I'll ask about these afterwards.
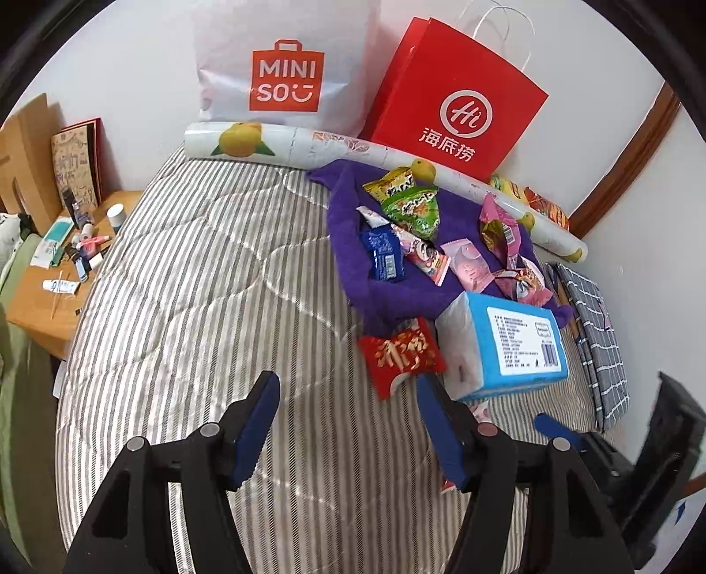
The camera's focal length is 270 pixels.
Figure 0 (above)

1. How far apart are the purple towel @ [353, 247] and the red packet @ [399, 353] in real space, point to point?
About 100 mm
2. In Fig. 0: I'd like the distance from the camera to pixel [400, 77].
About 262 mm
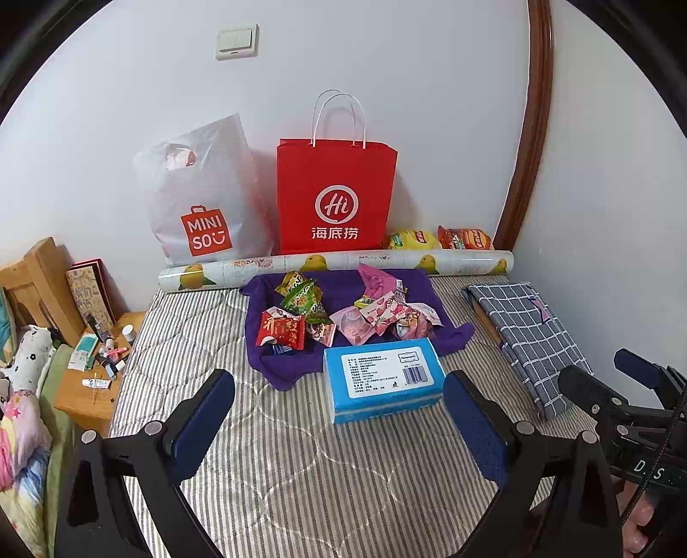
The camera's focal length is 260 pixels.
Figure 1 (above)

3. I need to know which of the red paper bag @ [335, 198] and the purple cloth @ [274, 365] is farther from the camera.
The red paper bag
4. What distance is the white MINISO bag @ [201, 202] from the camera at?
About 403 mm
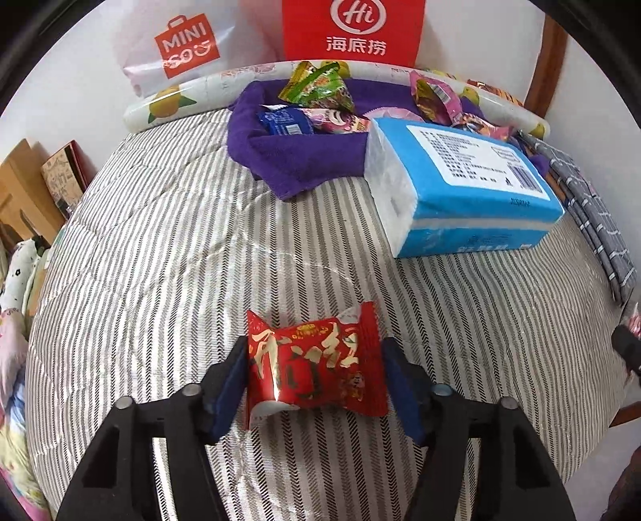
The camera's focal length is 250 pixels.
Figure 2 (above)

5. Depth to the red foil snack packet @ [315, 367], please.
About 96 mm
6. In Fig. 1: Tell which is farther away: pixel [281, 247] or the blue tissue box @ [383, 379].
Pixel [281, 247]
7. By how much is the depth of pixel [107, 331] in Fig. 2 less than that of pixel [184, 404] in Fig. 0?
41 mm
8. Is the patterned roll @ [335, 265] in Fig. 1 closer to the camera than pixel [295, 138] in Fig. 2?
No
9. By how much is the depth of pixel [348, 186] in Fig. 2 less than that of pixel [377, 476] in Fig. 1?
81 mm
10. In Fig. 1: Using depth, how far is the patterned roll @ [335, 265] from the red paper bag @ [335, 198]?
About 132 mm
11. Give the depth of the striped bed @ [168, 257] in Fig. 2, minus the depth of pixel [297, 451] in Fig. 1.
-135 mm
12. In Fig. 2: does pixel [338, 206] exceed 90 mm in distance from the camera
Yes
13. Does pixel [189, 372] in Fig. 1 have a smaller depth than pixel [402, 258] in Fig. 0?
No
